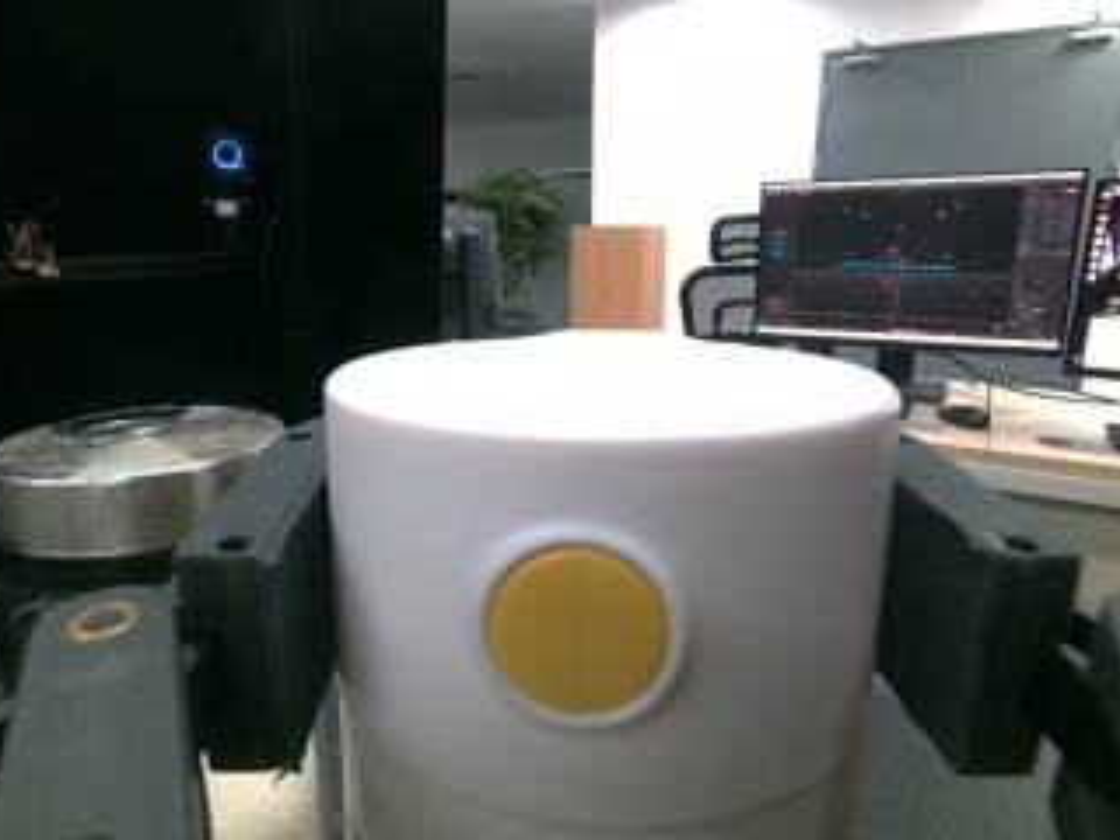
Query: Would you mind estimating how wide the yellow disc is?
(A) 32 millimeters (B) 15 millimeters
Result: (B)
